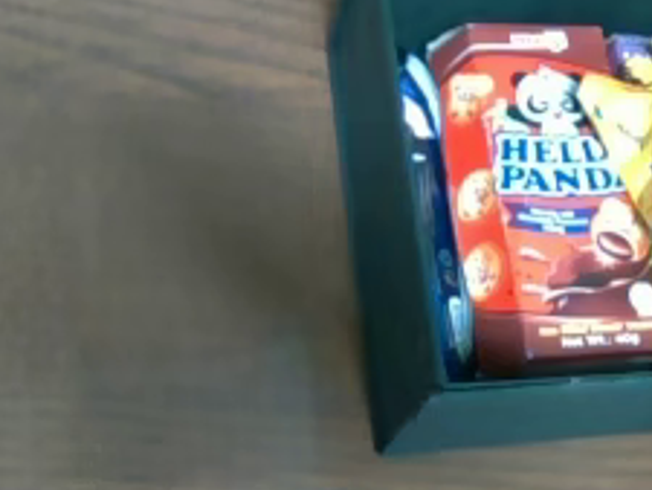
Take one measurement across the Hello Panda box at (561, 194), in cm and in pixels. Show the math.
True size ≈ 6.5 cm
Edge pixels: (453, 213), (622, 184)
Size in pixels = √((622 − 453)² + (213 − 184)²) = 171 px
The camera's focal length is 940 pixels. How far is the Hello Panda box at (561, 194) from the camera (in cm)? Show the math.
Depth = focal length × true size ÷ size in pixels = 940 × 6.5 ÷ 171 = 35.7 cm
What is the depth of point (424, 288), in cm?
29.0
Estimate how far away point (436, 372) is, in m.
0.284
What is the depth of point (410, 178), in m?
0.300
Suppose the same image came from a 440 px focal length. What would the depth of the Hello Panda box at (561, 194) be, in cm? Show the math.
Depth = focal length × true size ÷ size in pixels = 440 × 6.5 ÷ 171 = 16.7 cm
